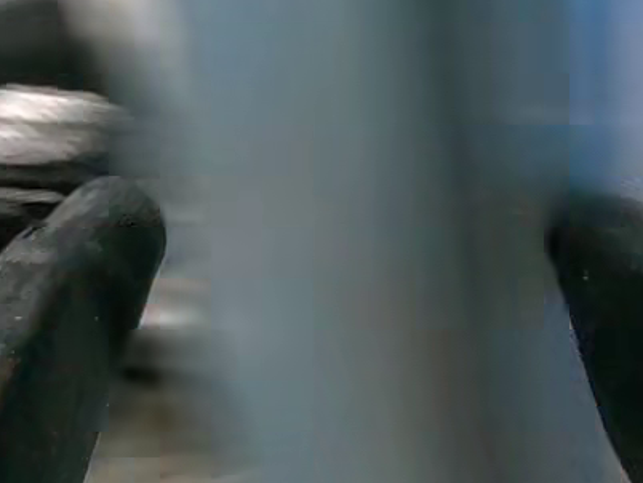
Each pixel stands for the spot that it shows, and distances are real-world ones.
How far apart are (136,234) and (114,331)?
0.052ft

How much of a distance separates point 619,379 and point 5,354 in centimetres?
6.9

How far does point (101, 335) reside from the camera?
79mm

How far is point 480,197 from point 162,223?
51 mm

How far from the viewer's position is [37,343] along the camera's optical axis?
0.06 m

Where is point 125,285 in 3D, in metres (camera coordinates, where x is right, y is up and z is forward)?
(-0.026, -0.006, 0.087)

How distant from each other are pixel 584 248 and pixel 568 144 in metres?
0.02

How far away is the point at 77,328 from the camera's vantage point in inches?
2.83

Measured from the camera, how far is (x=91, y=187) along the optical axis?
100mm

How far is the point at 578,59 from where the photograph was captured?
0.09m

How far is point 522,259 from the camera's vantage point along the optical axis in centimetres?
10.0

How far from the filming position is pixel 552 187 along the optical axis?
0.310 ft

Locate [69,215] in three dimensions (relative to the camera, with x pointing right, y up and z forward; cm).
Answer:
(-3.4, 0.4, 8.7)

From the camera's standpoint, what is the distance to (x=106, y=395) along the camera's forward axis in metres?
0.08

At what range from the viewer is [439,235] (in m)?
0.10

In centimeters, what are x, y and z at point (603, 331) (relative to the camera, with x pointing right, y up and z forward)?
(3.6, -1.1, 8.3)
